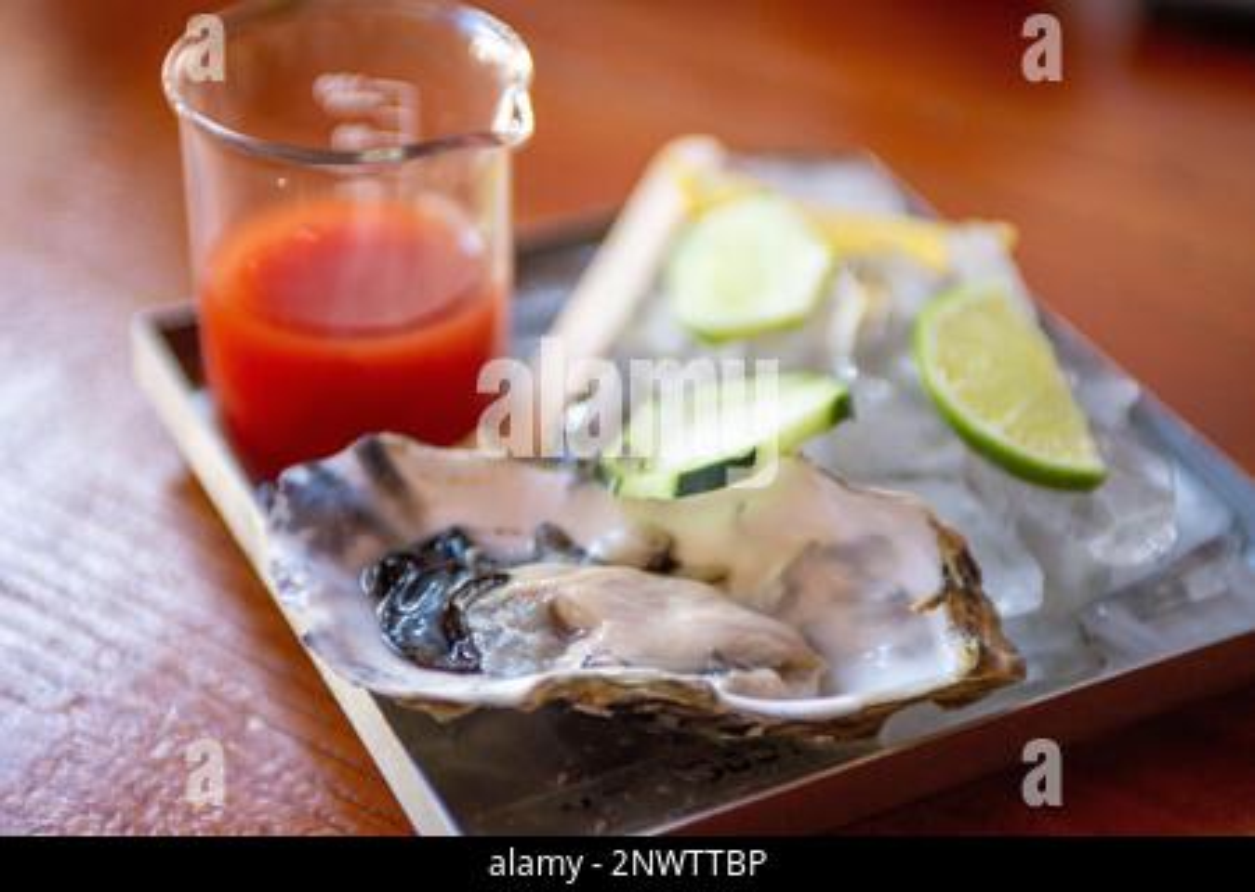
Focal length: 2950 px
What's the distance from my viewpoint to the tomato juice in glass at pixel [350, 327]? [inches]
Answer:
18.4
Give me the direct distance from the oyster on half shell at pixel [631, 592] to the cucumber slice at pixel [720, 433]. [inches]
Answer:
1.6
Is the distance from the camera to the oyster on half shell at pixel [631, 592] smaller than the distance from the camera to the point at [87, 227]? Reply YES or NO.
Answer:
YES
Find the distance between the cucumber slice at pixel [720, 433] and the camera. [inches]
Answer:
17.9
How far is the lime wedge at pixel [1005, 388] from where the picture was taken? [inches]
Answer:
18.9
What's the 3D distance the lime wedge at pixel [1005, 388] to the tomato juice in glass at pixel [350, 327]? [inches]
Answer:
4.2
